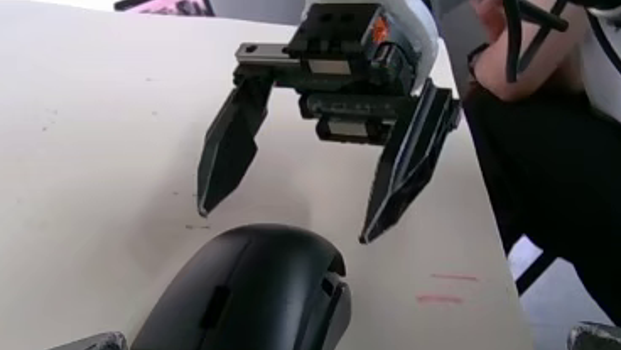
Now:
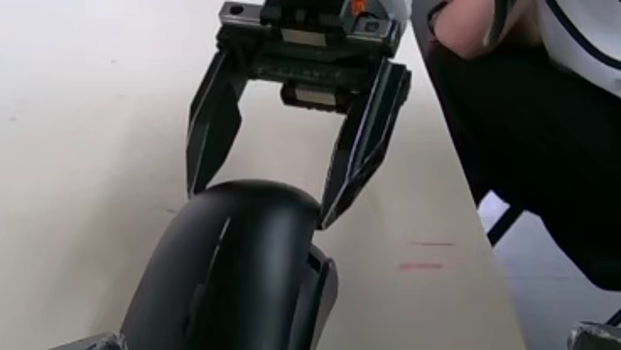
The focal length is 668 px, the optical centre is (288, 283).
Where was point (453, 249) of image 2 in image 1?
[475, 284]
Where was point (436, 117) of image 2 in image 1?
[469, 155]
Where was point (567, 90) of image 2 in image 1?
[607, 137]
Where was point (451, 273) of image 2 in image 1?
[472, 308]
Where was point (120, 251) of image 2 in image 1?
[135, 263]
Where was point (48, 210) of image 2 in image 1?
[68, 219]
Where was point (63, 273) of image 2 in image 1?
[76, 281]
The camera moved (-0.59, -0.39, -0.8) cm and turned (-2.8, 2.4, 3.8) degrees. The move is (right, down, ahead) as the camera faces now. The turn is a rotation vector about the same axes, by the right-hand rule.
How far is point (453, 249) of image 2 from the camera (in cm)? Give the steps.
In image 1: (475, 284)
Lens distortion: small
Corrected for the turn = (475, 284) rotated by (2.8, -2.4, -3.8) degrees = (444, 240)
Disparity in x = 444 - 453 = -9 px, too small to triangulate
Estimated depth ≈ 32.1 cm
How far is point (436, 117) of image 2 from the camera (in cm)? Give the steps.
In image 1: (469, 155)
Lens distortion: small
Corrected for the turn = (469, 155) rotated by (2.8, -2.4, -3.8) degrees = (431, 111)
Disparity in y = 111 - 117 = -6 px, too small to triangulate
Estimated depth ≈ 43.0 cm
